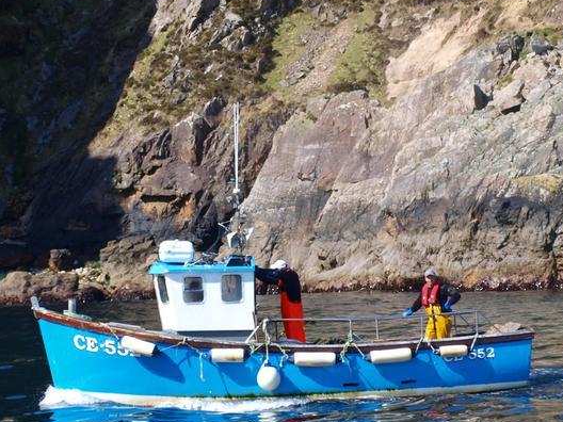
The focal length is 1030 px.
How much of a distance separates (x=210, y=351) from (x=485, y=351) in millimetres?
6385

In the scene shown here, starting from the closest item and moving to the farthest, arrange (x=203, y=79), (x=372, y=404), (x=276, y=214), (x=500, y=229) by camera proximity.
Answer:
(x=372, y=404) → (x=500, y=229) → (x=276, y=214) → (x=203, y=79)

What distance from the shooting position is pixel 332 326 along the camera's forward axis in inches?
1464

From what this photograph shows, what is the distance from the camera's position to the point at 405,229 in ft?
171

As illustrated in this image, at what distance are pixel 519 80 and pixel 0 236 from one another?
35143 mm

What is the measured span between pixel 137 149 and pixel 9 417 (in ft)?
150

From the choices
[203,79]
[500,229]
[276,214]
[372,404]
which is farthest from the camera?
[203,79]

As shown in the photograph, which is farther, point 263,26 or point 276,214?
point 263,26

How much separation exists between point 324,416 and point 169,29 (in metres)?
59.5

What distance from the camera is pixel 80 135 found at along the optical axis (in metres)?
74.3

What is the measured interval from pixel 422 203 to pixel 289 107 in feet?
56.5

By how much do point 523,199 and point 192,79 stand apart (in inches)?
1186

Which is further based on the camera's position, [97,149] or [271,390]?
[97,149]

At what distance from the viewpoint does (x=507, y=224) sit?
49.3 meters

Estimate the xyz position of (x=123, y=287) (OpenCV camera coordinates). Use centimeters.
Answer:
(-904, 435, 5850)

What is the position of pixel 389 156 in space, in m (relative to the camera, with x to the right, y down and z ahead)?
(5.98, -3.03, 57.78)

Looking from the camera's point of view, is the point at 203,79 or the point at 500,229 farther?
the point at 203,79

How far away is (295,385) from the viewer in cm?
2326

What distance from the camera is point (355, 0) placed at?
74591 mm

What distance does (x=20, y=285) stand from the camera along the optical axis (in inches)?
2207

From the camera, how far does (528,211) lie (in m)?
48.7

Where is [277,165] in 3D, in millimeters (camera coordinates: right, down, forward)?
(-237, -2697, 61914)

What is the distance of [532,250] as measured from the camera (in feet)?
160
